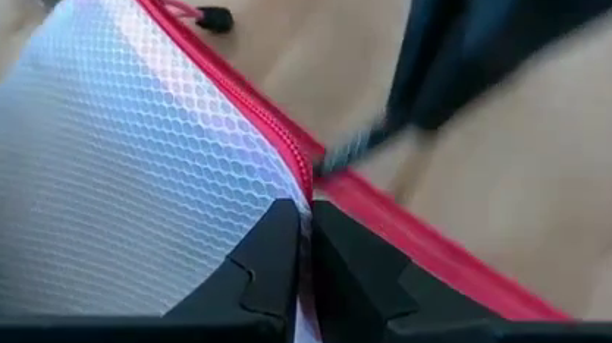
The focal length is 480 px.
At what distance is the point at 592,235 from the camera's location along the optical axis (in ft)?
0.794

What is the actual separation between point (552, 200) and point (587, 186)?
0.021 metres

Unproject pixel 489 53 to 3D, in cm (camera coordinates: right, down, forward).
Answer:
(5.9, -3.9, 15.8)

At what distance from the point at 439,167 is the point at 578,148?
76 mm

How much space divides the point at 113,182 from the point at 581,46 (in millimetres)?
255

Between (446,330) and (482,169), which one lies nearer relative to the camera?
(446,330)

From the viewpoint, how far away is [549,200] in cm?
24.2

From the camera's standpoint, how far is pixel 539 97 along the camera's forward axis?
0.840 feet

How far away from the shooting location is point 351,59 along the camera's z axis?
9.51 inches

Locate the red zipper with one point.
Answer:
(276, 131)

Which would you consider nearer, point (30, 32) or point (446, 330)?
point (446, 330)

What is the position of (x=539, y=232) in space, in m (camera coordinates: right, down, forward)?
(0.109, 0.028, 0.237)

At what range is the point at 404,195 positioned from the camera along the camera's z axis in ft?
0.752

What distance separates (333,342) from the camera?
0.083 m

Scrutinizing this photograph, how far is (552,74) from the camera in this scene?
0.857ft

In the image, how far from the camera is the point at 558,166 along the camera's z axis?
24.8cm

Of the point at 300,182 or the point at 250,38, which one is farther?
the point at 250,38

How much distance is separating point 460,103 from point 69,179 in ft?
0.462
